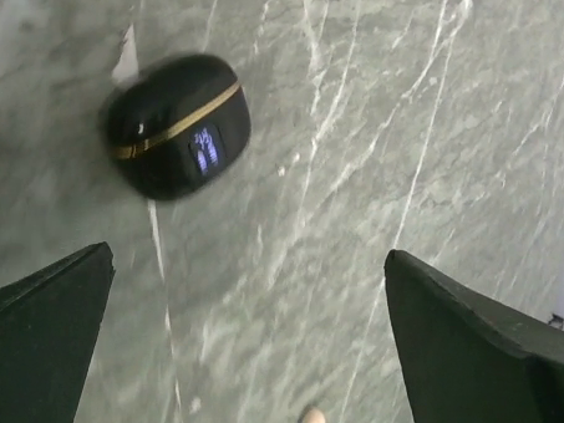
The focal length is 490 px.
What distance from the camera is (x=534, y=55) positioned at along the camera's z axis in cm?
39.9

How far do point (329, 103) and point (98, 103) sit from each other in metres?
0.118

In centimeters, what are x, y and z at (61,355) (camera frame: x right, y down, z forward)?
(-5.2, 3.4, 11.4)

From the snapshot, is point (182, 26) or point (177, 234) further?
point (177, 234)

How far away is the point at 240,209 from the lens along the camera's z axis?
0.220 m

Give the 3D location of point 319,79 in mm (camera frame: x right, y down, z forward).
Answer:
(18, -63, 230)

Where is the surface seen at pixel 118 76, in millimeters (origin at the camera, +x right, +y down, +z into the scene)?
(-55, -46, 162)

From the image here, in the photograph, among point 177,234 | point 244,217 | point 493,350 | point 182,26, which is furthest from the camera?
point 244,217

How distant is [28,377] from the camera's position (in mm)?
98

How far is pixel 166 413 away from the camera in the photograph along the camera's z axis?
0.740ft

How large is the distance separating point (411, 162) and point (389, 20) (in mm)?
94

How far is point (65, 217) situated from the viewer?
0.163 m

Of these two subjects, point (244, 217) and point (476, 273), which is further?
point (476, 273)

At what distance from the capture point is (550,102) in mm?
457

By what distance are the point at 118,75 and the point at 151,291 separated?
0.087 m

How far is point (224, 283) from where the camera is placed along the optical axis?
227 mm

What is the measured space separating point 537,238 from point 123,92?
0.526 m

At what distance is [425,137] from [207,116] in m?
0.193

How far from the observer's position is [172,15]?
0.552 feet

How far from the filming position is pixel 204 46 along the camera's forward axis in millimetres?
182

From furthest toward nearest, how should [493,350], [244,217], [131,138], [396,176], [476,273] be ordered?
1. [476,273]
2. [396,176]
3. [244,217]
4. [131,138]
5. [493,350]

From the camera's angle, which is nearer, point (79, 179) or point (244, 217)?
point (79, 179)

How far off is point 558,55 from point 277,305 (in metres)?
0.359
